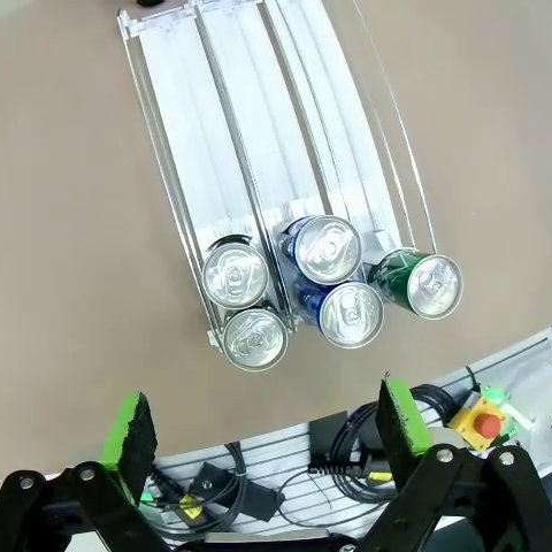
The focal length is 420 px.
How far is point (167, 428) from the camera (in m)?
0.47
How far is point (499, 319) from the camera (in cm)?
45.5
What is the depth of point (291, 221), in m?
0.43
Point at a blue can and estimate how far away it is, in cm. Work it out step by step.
Pixel: (346, 311)
Endpoints: (335, 344), (340, 285)
Size in pixels = sqrt((340 - 335)**2 + (344 - 285)**2) = 59 px
Real size ~ 4.6 cm
Distance from the camera = focal length * real size / size in pixels = 420 * 4.6 / 59 = 32.7 cm
